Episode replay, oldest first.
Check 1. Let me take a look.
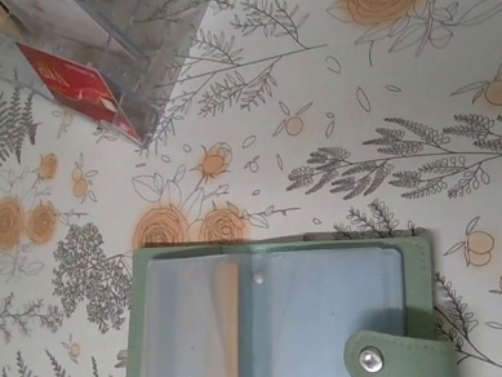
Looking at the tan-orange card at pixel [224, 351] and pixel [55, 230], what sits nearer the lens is the tan-orange card at pixel [224, 351].
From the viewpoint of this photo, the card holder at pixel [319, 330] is 21 centimeters away.
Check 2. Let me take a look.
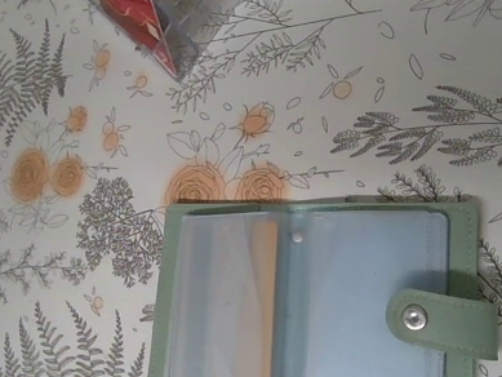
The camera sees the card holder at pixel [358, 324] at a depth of 22 centimeters.
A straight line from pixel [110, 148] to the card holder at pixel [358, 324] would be 19 centimeters long.
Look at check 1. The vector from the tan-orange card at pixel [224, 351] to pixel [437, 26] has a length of 17 centimeters.
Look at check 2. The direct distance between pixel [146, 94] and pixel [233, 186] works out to 9 centimeters.
